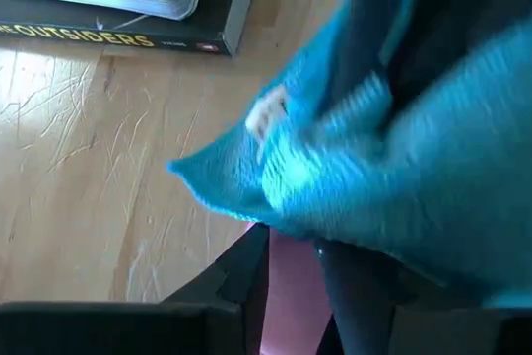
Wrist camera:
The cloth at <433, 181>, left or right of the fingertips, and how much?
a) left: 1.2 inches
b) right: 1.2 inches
b
